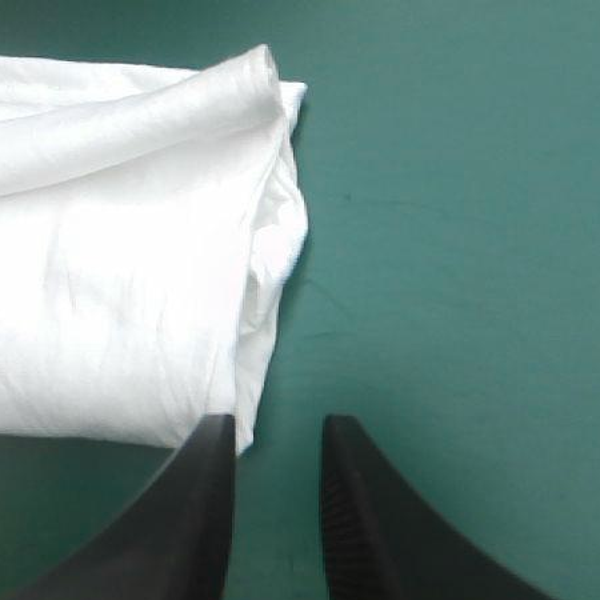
**Does aligning the hand with the white cloth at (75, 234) involve moving right? Answer yes or no.**
no

**For this image, determine the depth of the white cloth.**
about 0.262 m

